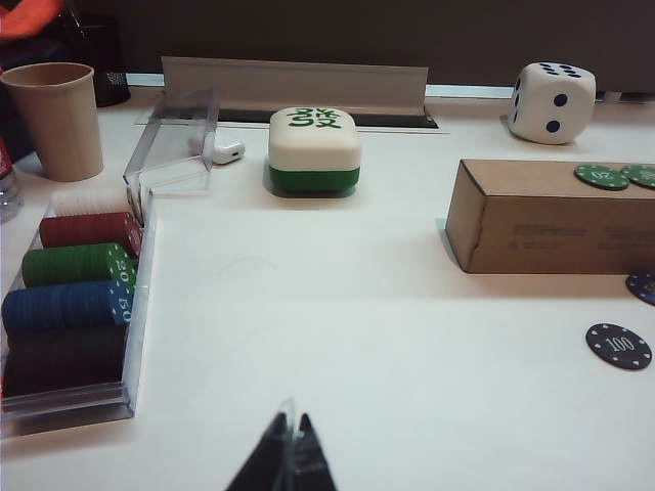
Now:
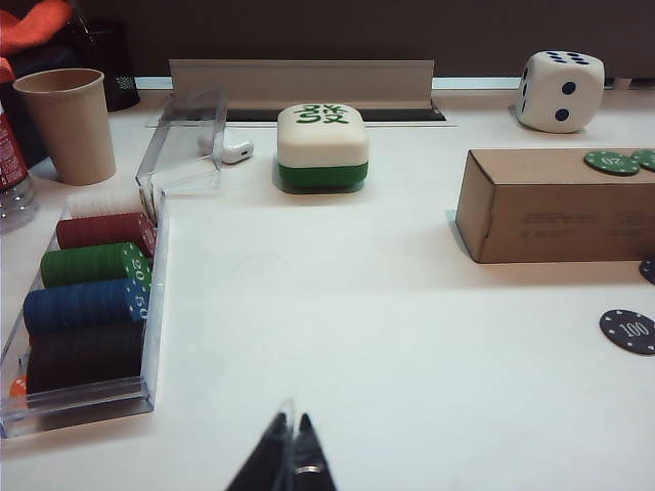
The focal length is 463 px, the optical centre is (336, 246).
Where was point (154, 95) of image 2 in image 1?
[145, 92]
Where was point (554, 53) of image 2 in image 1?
[547, 65]
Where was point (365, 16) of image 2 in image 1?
[361, 21]
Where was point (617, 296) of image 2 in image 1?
[604, 310]
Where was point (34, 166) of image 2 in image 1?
[19, 160]
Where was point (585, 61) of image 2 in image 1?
[577, 74]
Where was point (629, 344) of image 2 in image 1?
[615, 358]
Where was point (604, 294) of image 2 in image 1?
[591, 307]
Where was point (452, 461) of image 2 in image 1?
[437, 475]
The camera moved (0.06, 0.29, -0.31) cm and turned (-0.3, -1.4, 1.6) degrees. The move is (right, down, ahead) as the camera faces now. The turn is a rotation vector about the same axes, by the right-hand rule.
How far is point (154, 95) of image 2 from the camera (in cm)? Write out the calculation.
In image 1: (145, 92)
Lens distortion: small
Without the rotation = (145, 92) rotated by (0.3, 1.4, -1.6) degrees = (154, 96)
Disparity in y = 96 - 95 = 1 px, too small to triangulate
Depth ≈ 68.9 cm
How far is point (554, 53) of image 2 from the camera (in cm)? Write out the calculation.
In image 1: (547, 65)
Lens distortion: small
Without the rotation = (547, 65) rotated by (0.3, 1.4, -1.6) degrees = (556, 54)
Disparity in x = 556 - 554 = 2 px, too small to triangulate
Depth ≈ 58.7 cm
